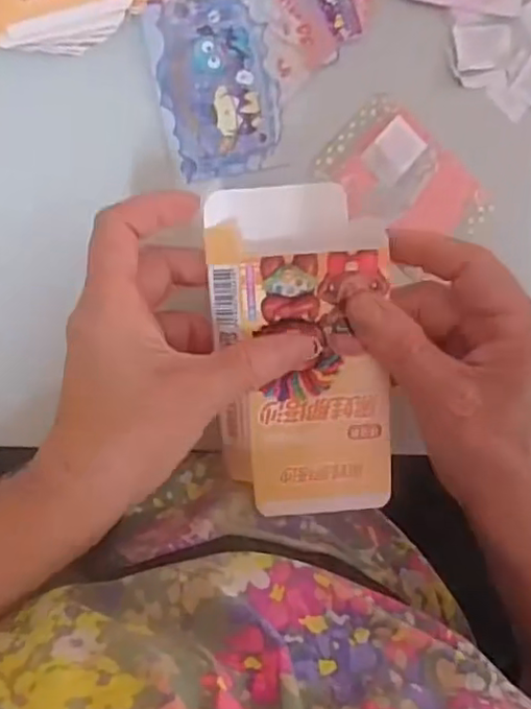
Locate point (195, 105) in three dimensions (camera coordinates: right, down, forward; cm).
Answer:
(-3.6, -12.5, 33.7)

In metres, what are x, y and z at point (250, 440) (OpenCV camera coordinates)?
(-0.007, 0.040, 0.297)

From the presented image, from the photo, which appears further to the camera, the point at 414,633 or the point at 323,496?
the point at 323,496

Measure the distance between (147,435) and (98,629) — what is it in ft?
0.237

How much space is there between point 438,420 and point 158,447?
0.116 m

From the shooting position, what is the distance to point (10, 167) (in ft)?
1.087

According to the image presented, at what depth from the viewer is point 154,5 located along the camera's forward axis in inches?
13.01

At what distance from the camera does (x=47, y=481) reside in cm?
24.1

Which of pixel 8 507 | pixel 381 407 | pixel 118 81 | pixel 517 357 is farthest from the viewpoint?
pixel 118 81

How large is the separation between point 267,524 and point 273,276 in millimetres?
113

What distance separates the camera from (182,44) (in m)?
0.335

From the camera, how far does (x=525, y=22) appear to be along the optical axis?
364mm

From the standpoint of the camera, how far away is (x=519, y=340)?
27.3cm

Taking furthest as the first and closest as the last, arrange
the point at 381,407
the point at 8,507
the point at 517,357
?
the point at 381,407
the point at 517,357
the point at 8,507

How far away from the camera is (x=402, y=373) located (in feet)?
0.909

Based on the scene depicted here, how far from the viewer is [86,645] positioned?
21.6 centimetres

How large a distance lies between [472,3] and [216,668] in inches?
13.56

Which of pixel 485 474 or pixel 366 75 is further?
pixel 366 75

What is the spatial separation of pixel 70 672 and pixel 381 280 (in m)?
0.198

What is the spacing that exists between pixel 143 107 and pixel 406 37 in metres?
0.141

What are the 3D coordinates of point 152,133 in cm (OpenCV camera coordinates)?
(-5.8, -11.1, 33.6)

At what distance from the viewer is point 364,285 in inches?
11.34

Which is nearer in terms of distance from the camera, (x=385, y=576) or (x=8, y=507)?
(x=8, y=507)
